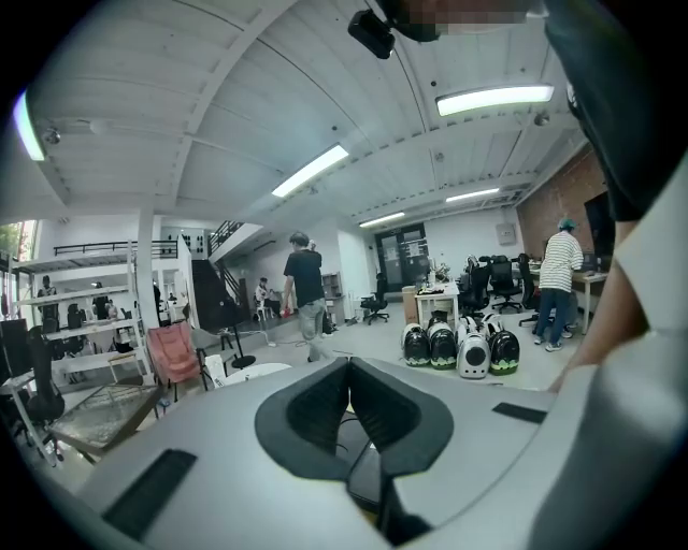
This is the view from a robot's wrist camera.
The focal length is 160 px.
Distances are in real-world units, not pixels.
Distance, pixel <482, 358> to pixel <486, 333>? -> Around 402 mm.
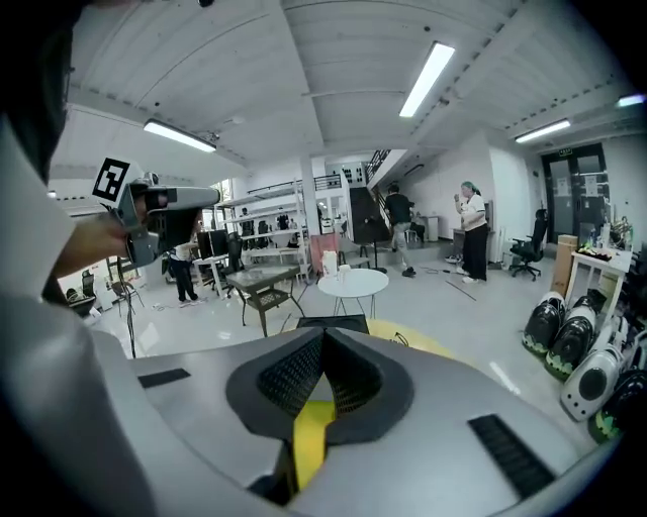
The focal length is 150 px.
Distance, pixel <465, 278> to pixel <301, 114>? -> Around 3770 mm.
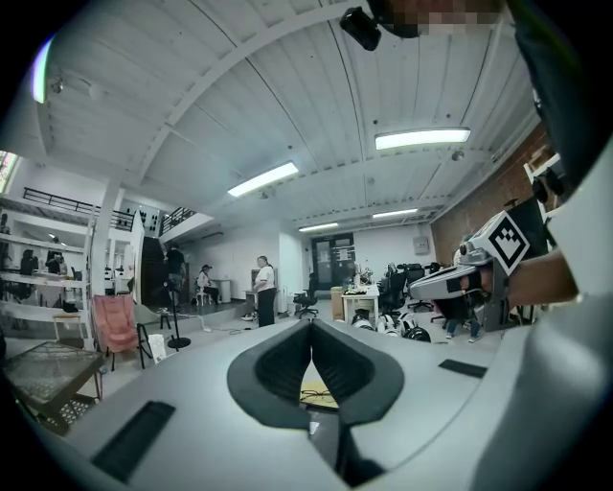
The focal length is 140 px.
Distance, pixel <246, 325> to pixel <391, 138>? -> Around 4176 mm.
